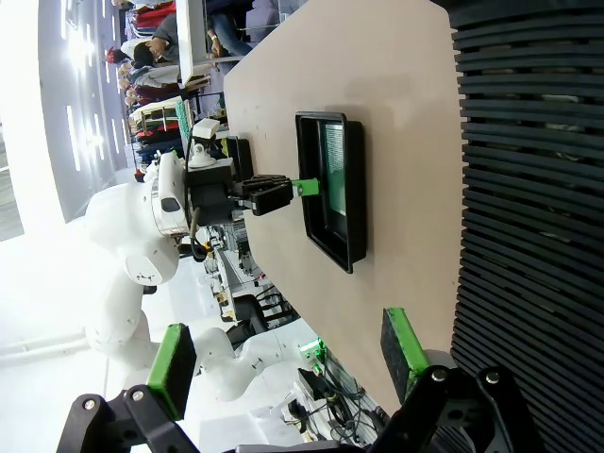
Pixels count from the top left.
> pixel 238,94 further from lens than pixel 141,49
No.
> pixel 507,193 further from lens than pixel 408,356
Yes.
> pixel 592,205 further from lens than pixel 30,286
No.
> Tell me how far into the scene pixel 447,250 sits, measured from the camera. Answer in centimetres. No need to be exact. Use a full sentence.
In camera coordinates, pixel 447,250 has a depth of 28 centimetres.
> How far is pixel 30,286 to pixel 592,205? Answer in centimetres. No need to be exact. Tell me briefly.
Straight-line distance, pixel 30,286 to pixel 592,205: 525 centimetres.
